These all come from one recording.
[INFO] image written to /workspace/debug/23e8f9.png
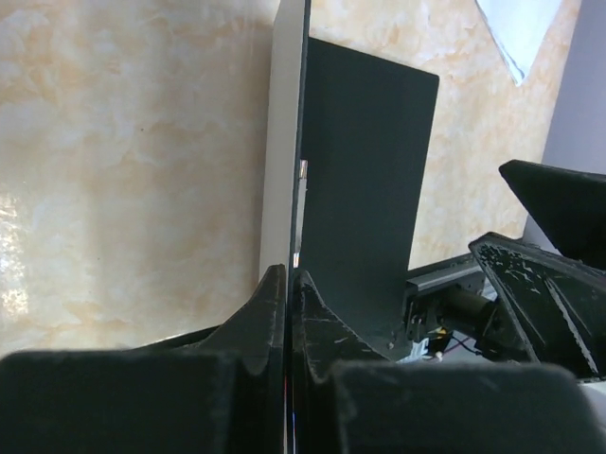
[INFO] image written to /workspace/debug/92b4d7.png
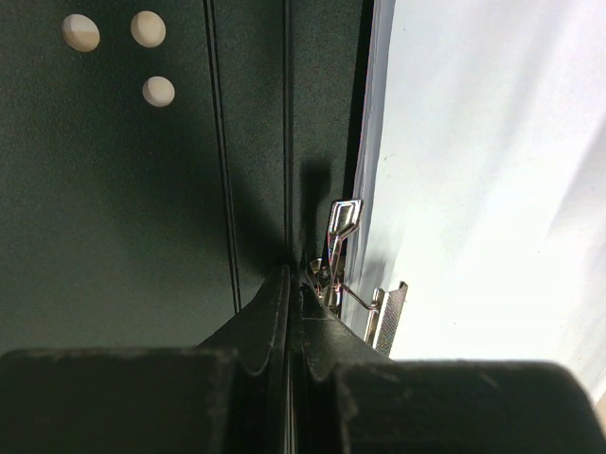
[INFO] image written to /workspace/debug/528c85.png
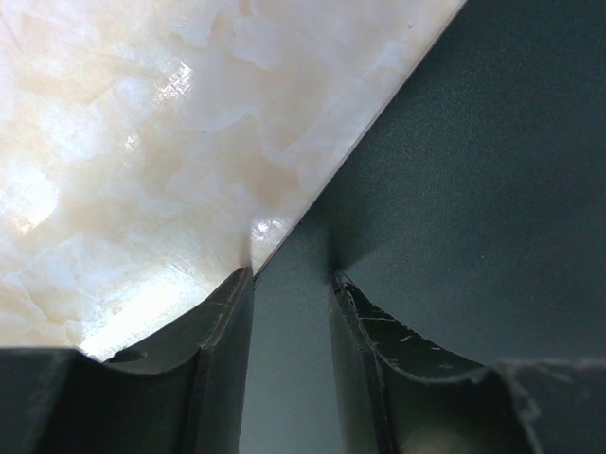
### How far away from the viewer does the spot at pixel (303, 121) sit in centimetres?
11.9cm

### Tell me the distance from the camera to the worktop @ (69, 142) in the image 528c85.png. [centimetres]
11.6cm

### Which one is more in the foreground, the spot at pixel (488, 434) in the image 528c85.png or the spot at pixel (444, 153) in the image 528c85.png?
the spot at pixel (488, 434) in the image 528c85.png

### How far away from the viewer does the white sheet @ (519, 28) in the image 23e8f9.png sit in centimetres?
55.9cm

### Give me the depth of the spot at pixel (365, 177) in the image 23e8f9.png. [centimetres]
42.8cm

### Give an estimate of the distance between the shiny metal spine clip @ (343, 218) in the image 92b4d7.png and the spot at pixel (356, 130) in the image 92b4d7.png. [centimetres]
2.9cm

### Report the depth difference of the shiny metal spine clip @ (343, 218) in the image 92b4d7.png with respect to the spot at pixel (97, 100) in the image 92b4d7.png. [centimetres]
3.7cm

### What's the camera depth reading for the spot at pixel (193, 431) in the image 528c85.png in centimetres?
6.0cm

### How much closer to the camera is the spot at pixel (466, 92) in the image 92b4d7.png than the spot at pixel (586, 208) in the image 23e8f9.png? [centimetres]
13.5cm

